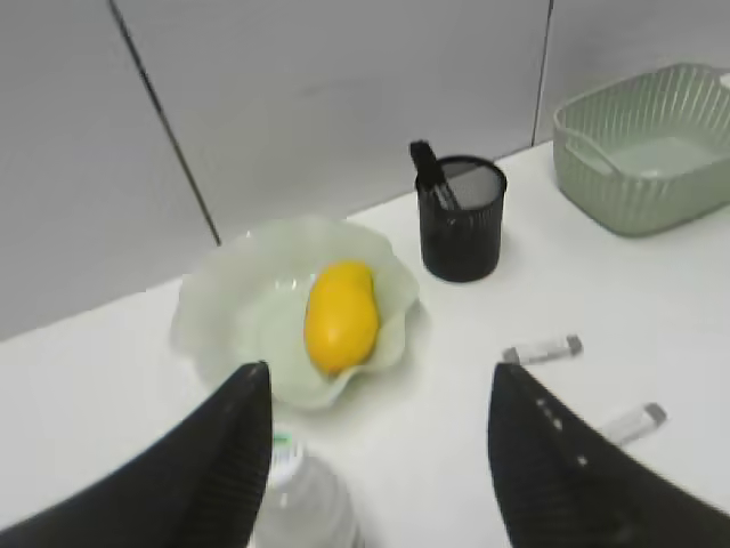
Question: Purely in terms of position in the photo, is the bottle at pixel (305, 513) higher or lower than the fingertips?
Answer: lower

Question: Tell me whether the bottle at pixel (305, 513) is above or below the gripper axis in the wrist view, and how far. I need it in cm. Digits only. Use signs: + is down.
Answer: +14.9

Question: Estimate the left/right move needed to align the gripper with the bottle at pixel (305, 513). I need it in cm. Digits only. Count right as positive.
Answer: -3.3

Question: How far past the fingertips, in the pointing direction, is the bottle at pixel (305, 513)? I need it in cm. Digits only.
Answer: 11.5

